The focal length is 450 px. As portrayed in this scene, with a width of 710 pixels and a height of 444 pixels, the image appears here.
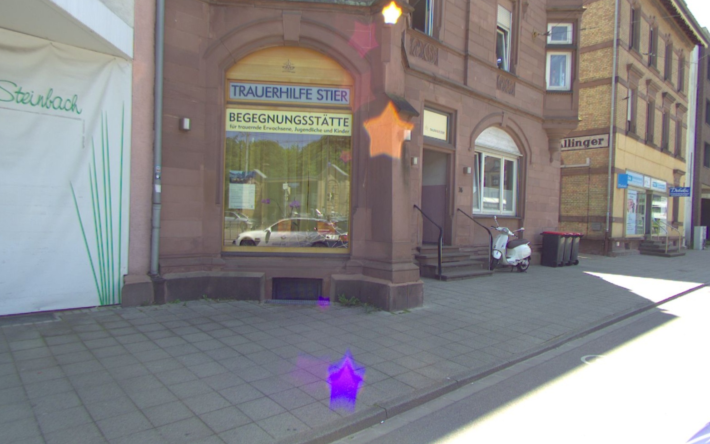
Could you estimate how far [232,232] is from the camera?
7.62m

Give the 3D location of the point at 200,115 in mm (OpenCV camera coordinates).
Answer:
(-2389, -1582, 6846)

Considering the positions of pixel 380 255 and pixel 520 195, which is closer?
pixel 380 255

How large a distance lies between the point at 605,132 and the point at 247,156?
18.3m

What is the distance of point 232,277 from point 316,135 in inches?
108

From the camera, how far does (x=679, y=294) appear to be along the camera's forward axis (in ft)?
33.4

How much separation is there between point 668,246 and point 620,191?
518cm

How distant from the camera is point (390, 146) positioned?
6.97 metres

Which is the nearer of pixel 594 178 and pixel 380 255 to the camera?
pixel 380 255

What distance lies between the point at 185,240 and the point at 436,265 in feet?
17.9

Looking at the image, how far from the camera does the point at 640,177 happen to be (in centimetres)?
2227

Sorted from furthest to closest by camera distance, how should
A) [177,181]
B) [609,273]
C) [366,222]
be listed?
[609,273], [366,222], [177,181]

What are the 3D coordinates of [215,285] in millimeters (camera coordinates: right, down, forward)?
(-2132, 923, 6733)

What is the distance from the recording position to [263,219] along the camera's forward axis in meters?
7.77

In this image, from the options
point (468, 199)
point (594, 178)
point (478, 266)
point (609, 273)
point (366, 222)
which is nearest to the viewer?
point (366, 222)

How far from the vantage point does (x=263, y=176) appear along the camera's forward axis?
7.74 meters

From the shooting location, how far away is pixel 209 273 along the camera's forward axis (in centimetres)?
675

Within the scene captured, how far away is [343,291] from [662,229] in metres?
26.3

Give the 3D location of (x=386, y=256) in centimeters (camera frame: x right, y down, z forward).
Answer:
(48, 52, 699)

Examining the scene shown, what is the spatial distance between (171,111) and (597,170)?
19.5m

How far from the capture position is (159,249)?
633cm

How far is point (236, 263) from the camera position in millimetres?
7015

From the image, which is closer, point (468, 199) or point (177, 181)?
point (177, 181)
